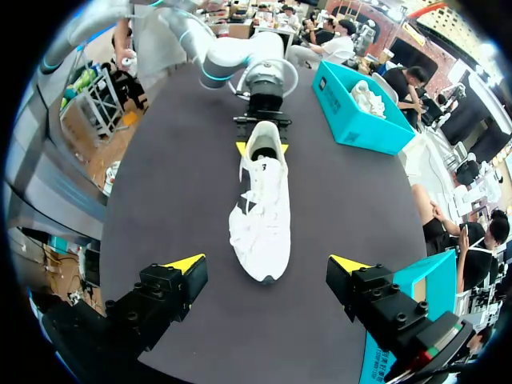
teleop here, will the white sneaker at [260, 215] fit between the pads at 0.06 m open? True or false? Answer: false
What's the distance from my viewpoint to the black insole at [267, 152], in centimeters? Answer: 35.9 cm
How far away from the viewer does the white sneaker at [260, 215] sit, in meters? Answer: 0.272 m
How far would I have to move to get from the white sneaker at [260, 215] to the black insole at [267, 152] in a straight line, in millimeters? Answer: 155 mm
